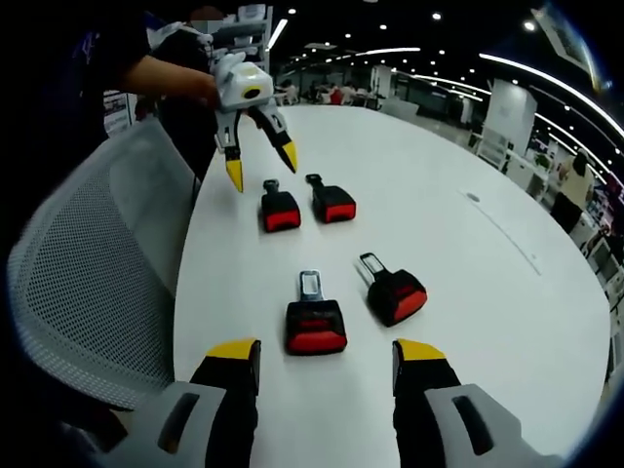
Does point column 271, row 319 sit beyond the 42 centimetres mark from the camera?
no
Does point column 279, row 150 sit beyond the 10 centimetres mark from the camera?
yes
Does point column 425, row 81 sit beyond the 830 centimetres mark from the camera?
no
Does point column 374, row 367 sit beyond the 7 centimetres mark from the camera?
yes
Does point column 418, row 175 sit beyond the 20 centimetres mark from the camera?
yes
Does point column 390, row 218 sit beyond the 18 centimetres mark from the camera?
yes
